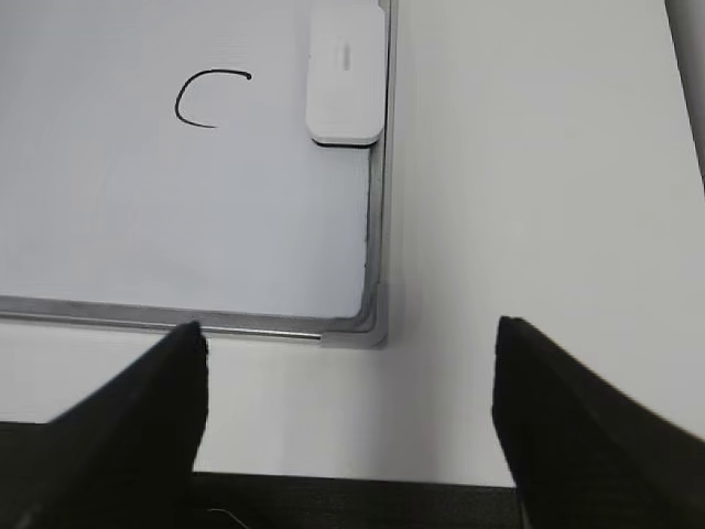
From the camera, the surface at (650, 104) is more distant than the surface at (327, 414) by 10 centimetres.
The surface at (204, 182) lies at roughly 43 centimetres from the camera.
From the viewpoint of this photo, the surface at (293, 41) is 48 centimetres away.
